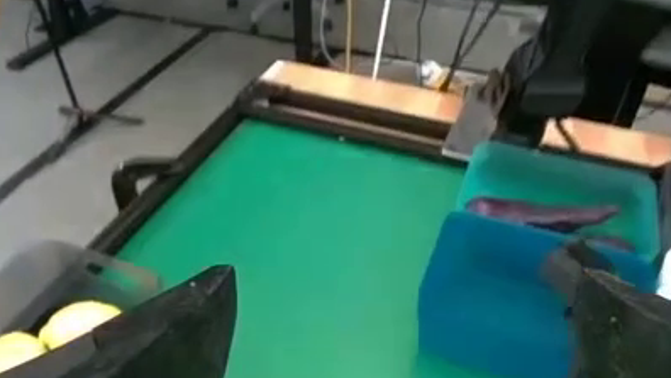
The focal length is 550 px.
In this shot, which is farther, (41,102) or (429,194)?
(41,102)

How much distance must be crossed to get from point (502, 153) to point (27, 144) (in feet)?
6.41

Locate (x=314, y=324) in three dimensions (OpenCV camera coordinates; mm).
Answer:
(-19, 120, 484)

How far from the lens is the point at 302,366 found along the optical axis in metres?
0.45

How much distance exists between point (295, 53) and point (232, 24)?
582 mm

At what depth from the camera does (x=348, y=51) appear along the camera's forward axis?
249.0cm

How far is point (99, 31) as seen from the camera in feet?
9.02

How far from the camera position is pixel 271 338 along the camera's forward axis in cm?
47.3

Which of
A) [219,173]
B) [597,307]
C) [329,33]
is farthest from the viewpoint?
[329,33]

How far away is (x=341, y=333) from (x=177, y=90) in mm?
2059

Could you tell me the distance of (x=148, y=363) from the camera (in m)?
0.07

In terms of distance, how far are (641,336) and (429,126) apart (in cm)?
65.1

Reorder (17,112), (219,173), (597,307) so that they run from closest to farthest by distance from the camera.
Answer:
1. (597,307)
2. (219,173)
3. (17,112)

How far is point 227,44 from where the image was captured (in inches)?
104.88

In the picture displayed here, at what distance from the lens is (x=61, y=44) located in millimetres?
2638

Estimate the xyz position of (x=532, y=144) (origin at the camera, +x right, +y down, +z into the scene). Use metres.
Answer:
(0.221, -0.049, 0.613)

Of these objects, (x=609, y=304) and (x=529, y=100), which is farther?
(x=529, y=100)

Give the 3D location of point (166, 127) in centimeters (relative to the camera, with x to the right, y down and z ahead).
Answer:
(-65.3, -23.6, 213.4)

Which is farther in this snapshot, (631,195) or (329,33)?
(329,33)

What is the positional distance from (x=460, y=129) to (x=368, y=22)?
219.6 centimetres

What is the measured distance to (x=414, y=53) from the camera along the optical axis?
2626 millimetres

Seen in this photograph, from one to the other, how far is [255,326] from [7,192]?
5.595ft

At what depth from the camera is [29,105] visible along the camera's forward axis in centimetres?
222.9
